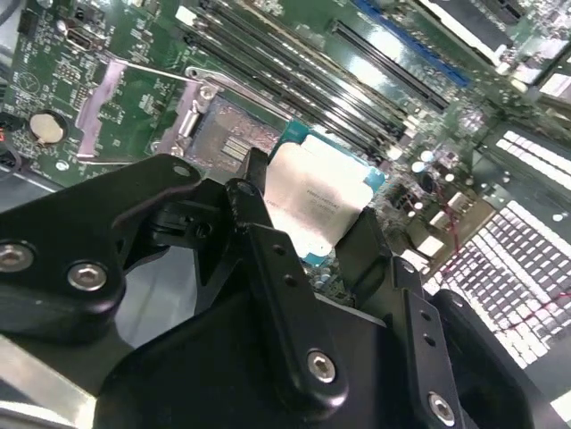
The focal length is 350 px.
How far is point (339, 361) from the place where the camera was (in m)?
0.065

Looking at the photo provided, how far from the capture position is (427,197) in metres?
0.264

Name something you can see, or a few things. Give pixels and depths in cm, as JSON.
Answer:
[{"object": "bare socket", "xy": [226, 139], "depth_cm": 23.8}, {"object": "cpu", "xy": [318, 198], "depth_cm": 13.8}]

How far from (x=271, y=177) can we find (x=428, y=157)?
5.97 inches

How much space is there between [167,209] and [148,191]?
11 millimetres

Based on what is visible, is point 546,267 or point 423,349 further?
point 546,267

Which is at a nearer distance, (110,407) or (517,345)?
(110,407)

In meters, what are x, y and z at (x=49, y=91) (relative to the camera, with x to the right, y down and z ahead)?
(-0.149, -0.077, 0.222)

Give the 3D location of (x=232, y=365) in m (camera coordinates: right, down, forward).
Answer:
(-0.009, 0.028, 0.063)

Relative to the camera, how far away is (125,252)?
8.9 cm

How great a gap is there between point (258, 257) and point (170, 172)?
0.130ft

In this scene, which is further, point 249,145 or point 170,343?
point 249,145

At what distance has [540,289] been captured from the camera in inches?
7.31

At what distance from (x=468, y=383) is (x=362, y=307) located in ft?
0.118

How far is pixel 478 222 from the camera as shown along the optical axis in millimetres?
241

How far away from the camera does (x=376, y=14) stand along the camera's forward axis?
20.0 cm

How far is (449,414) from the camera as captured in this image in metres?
0.067

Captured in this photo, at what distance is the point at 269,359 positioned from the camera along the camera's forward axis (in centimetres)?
6.5
